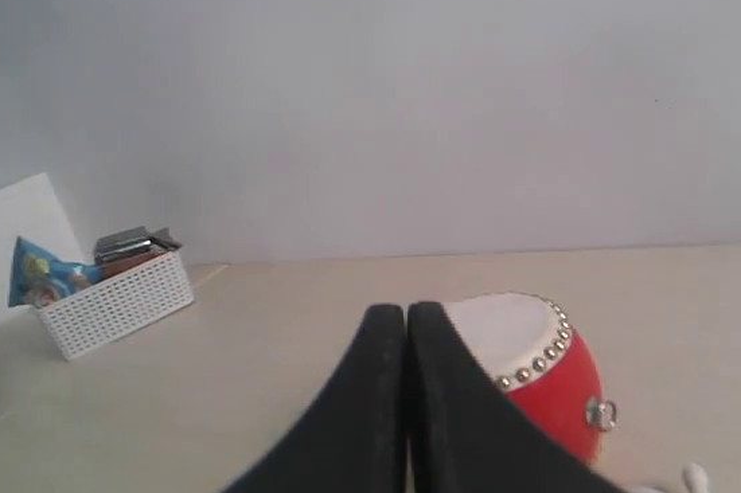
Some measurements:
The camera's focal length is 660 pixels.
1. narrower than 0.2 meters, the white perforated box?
yes
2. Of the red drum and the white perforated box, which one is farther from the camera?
the white perforated box
